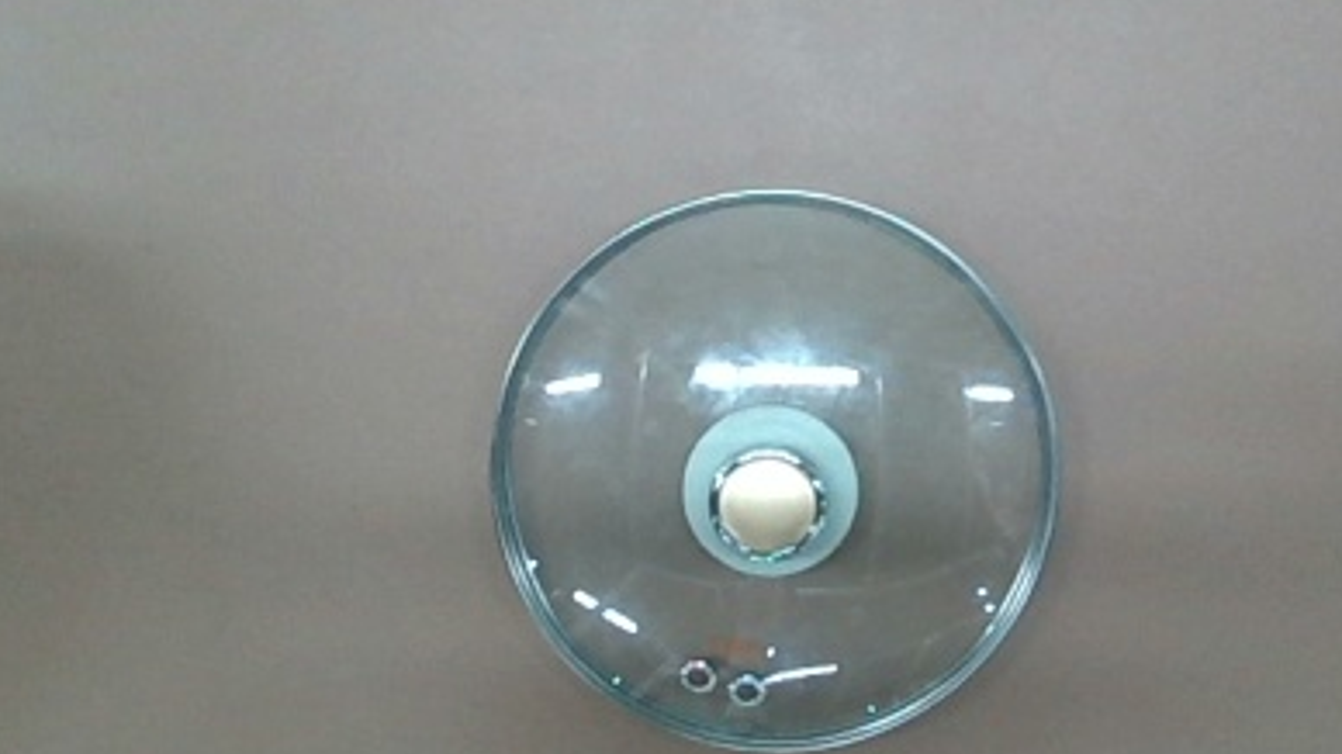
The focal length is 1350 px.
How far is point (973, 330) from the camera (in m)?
0.563
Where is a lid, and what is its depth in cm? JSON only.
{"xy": [776, 434], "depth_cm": 54.6}
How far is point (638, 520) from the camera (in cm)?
57.3
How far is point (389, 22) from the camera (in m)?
0.552
